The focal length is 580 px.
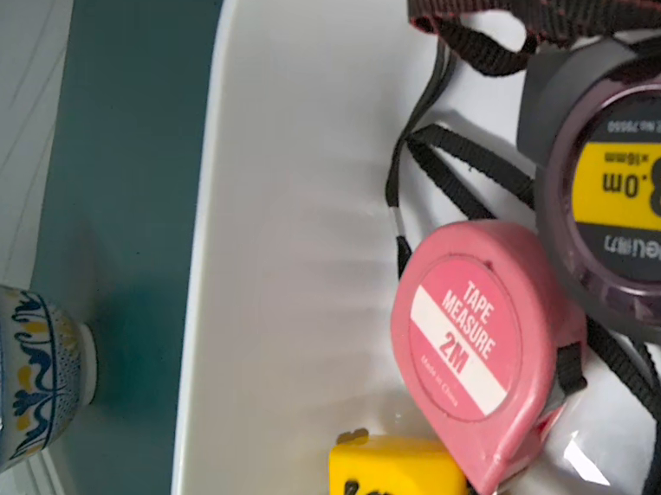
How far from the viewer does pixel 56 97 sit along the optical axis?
0.55m

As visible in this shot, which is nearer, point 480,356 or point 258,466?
point 480,356

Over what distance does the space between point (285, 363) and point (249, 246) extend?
3.8 centimetres

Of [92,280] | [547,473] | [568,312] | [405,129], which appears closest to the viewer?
[568,312]

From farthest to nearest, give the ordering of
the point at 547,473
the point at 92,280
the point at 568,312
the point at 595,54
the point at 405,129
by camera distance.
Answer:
the point at 92,280 > the point at 405,129 > the point at 547,473 > the point at 568,312 > the point at 595,54

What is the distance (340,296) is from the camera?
0.656ft

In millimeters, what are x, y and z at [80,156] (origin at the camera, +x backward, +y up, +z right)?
(-510, 64, -171)

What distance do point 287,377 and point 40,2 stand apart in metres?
0.42

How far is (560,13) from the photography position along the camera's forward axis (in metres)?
0.11

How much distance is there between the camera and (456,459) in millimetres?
154

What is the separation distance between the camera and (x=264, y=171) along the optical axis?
0.18 metres

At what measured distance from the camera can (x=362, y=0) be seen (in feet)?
0.55

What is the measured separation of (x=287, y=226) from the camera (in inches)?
7.27

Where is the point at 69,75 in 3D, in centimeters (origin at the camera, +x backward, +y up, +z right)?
(-53.0, 12.4, -18.5)

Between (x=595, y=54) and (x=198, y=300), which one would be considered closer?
(x=595, y=54)

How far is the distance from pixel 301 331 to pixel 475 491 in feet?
0.23

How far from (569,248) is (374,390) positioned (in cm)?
11.5

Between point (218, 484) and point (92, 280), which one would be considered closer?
point (218, 484)

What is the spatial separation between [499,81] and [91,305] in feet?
1.26

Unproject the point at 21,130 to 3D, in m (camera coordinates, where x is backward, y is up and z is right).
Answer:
(-0.550, 0.086, -0.224)

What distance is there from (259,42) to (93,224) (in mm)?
349

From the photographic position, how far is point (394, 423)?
20.9cm

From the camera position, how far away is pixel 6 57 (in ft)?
1.72
